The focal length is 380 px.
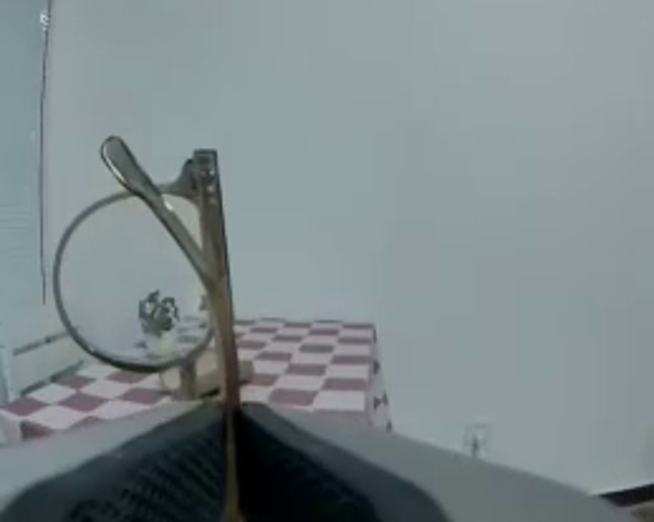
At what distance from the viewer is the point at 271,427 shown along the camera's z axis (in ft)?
0.320

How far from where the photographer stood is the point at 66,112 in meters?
1.062

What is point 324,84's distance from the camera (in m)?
1.134

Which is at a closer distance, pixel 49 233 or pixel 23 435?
pixel 23 435

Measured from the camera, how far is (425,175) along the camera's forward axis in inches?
44.75

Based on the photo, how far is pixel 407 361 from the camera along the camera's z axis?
3.974 ft

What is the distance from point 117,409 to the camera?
1.879ft

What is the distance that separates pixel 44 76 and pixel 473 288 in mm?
1550

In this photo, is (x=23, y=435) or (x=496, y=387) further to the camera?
(x=496, y=387)

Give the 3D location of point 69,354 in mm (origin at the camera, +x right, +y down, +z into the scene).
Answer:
(-851, 342, 1093)

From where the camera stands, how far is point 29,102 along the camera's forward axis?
91.1 centimetres

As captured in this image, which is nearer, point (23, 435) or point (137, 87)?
point (23, 435)

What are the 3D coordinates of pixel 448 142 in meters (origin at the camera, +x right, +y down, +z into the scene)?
(0.371, -0.345, 1.118)

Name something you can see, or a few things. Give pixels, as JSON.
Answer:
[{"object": "thin-framed glasses", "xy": [152, 273]}]

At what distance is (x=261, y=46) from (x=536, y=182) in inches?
38.08

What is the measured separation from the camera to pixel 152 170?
122.7 centimetres

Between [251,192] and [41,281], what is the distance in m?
0.763

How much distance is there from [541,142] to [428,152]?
0.351 m
